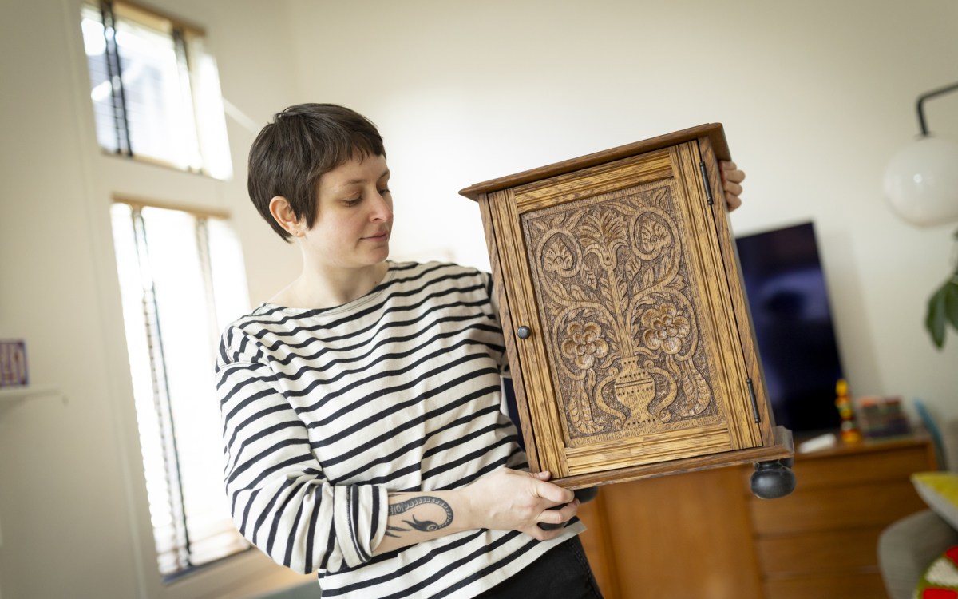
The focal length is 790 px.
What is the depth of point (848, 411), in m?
3.201
